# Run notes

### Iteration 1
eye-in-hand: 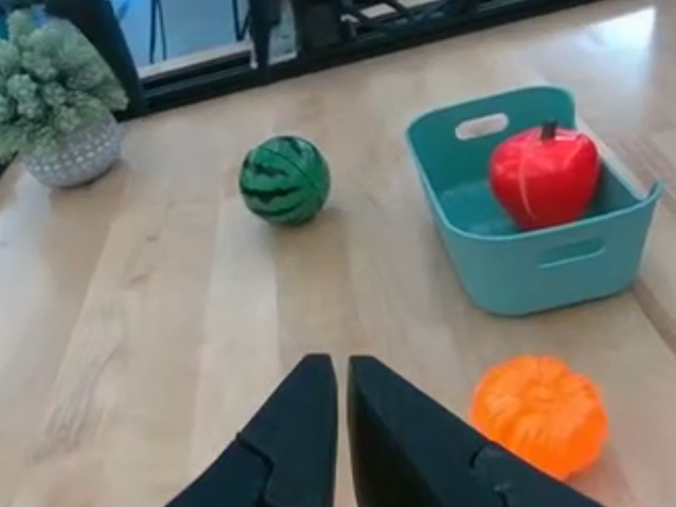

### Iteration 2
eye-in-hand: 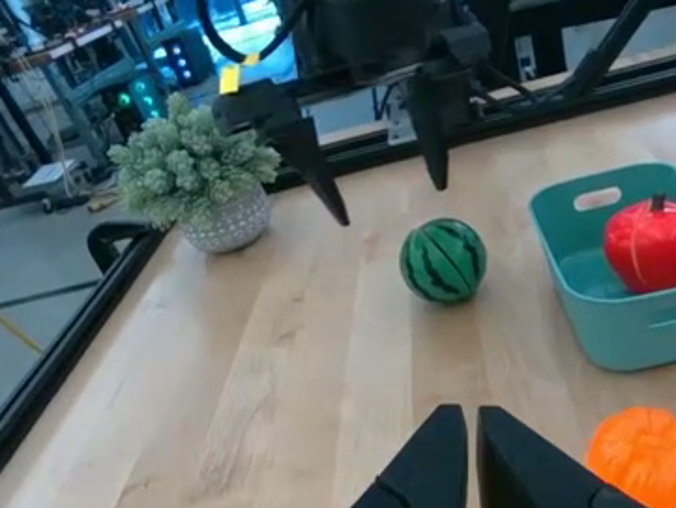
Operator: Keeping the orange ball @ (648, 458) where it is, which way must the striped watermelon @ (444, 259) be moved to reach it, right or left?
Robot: right
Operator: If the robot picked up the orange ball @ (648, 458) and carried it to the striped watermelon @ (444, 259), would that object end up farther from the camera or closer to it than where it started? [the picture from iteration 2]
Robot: farther
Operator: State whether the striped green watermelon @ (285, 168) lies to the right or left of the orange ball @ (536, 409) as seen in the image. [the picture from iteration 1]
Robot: left
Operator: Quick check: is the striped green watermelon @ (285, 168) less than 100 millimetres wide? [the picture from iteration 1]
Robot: yes
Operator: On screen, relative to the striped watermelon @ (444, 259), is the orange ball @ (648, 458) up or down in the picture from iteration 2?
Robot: down
